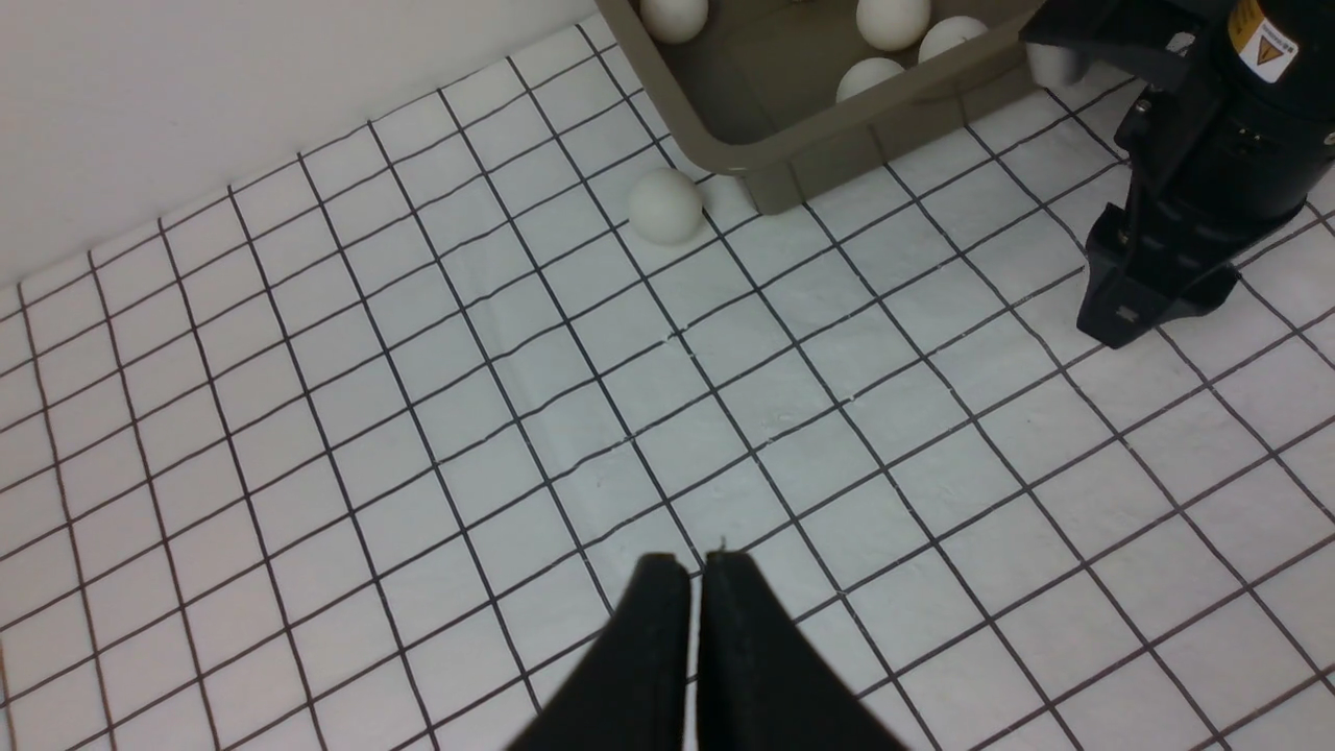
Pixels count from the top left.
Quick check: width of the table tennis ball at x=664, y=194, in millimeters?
39mm, roughly.

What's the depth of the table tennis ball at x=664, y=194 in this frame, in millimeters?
492mm from the camera.

